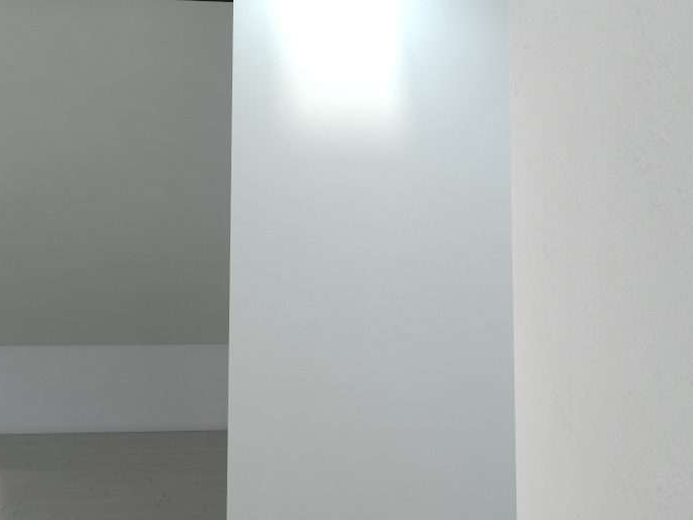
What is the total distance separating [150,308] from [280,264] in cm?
470

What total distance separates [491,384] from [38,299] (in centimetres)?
555

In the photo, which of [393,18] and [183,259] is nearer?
[393,18]

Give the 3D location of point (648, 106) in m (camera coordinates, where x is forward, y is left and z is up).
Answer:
(1.36, -0.46, 0.23)

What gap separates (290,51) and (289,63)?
69 millimetres

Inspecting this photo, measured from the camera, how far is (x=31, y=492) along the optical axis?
22.4ft

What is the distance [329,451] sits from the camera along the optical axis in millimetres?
4794

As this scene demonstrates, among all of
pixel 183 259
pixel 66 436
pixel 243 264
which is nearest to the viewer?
pixel 243 264

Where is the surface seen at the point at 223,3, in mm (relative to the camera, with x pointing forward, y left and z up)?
(6327, 878, 1831)

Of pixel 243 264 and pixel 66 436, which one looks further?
pixel 66 436

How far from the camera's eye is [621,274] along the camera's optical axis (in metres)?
1.46

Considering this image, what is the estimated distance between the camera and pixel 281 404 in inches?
188

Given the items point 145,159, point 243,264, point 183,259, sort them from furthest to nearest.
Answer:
point 183,259 → point 145,159 → point 243,264

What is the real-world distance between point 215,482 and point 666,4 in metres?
6.40

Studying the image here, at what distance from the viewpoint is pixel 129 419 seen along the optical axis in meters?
9.64

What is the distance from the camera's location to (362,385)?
4.83 m

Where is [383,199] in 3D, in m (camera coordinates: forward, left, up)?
(4.87, -0.20, 0.33)

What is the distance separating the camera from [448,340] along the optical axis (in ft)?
16.0

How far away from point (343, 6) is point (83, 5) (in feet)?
7.68

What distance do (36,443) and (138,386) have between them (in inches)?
46.8

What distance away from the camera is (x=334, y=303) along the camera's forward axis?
4818mm

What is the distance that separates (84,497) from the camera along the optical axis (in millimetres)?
6669

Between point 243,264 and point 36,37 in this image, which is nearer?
point 243,264
